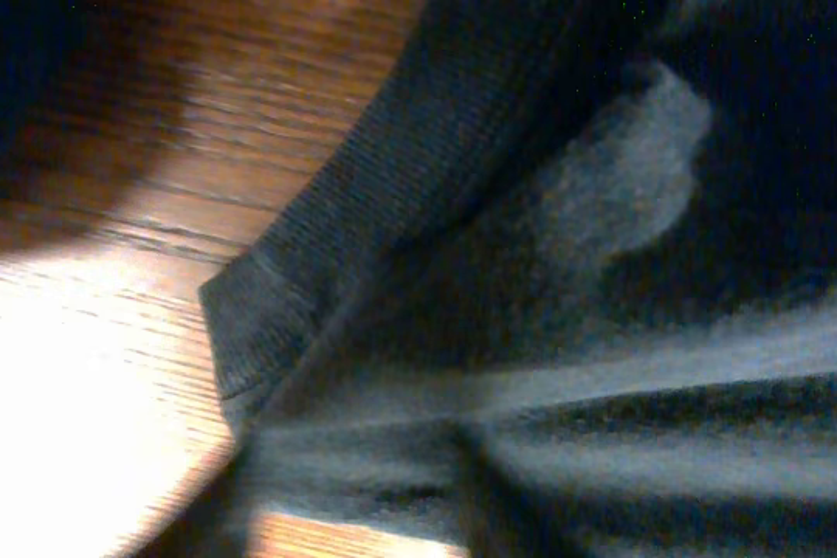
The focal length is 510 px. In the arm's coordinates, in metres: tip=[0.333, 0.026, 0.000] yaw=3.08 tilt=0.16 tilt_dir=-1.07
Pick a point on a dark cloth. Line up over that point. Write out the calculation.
Dark cloth: pixel (533, 323)
Spot straight below the gripper: (360, 432)
Error right in the picture ≈ 0.030 m
Error up in the picture ≈ 0.027 m
Picture right, in the arm's axes = (cos(yaw), sin(yaw)) = (cos(3.08), sin(3.08)) = (-0.998, 0.062)
Picture up, in the arm's axes = (-sin(yaw), cos(yaw)) = (-0.062, -0.998)
Move = error right × picture right + error up × picture up = 0.030 × (-0.998, 0.062) + 0.027 × (-0.062, -0.998) = (-0.032, -0.025) m
Target = tip + move = (0.333, 0.026) + (-0.032, -0.025) = (0.301, 0.001) m
Distance to move = √((-0.032)² + (-0.025)²) = 0.041 m
Lined up before the move (within 0.02 m)? 0.041 ≥ 0.02, so no
